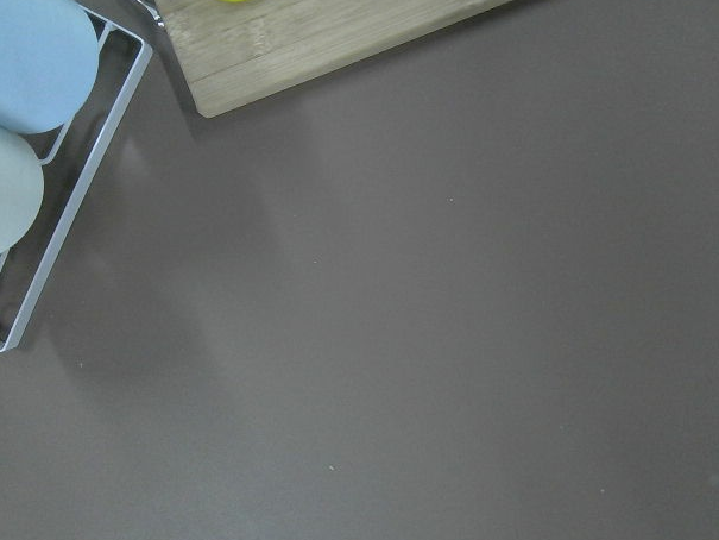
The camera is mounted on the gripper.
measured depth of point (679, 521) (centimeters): 38.4
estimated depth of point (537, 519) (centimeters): 38.4
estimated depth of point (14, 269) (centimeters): 37.4
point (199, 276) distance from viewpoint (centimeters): 37.4
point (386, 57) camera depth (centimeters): 36.1
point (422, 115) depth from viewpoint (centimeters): 36.4
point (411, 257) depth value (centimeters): 37.1
